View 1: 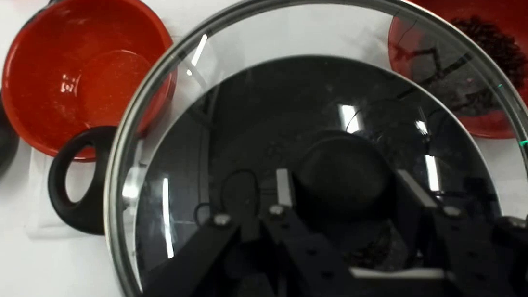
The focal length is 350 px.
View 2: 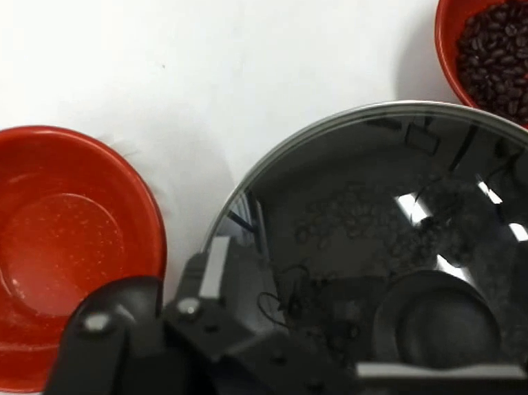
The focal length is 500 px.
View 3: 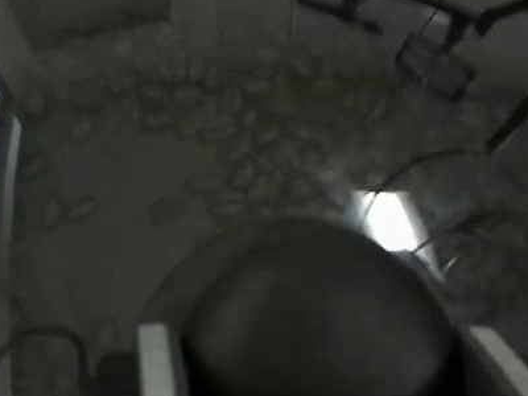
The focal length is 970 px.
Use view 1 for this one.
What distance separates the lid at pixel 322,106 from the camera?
22.1 centimetres.
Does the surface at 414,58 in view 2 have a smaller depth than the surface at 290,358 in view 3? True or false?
False.
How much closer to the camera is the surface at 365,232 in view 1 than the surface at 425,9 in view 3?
8.2 centimetres.
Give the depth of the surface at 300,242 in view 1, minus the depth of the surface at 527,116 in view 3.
-13.6 centimetres.
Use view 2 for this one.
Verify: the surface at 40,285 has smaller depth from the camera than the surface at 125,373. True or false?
False.
